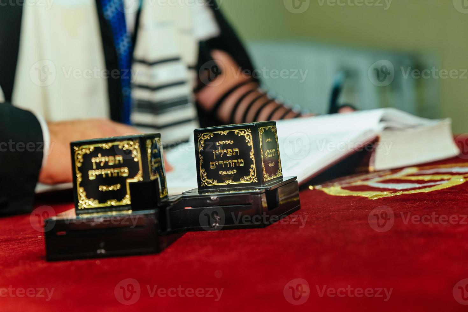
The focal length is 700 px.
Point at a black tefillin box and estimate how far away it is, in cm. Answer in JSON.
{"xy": [114, 201], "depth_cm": 35.8}
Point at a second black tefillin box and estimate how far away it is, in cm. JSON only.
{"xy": [237, 180], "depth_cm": 37.3}
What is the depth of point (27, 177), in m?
0.52
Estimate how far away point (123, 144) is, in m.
0.36
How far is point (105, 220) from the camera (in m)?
0.34
